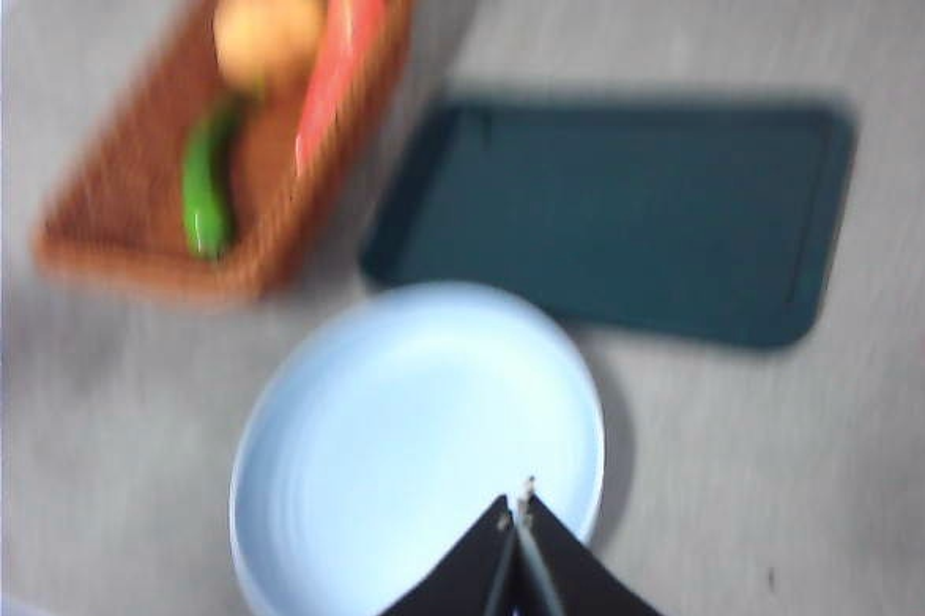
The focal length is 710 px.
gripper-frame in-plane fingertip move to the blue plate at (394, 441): Left by 6.8 cm / down by 10.4 cm
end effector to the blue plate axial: 24.8 cm
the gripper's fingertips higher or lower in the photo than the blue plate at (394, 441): Lower
